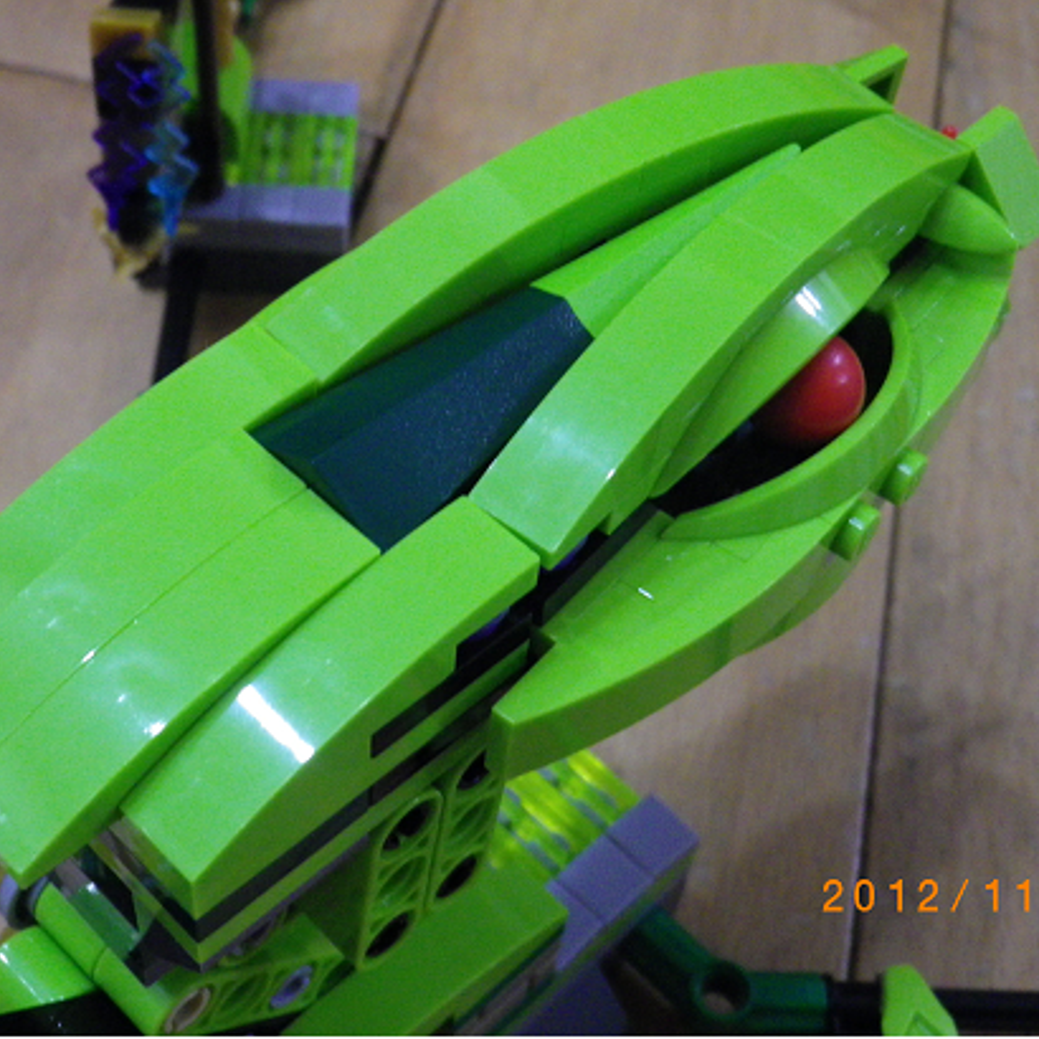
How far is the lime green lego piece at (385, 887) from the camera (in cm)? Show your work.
Edges: (443, 797), (321, 927)
Actual size ≈ 1.6 cm
Size in the image = sqrt((443 - 321)^2 + (927 - 797)^2) = 178 px
Focal length ≈ 1920 px
Distance from the camera = focal length * actual size / size in the image = 1920 * 1.6 / 178 = 17.3 cm
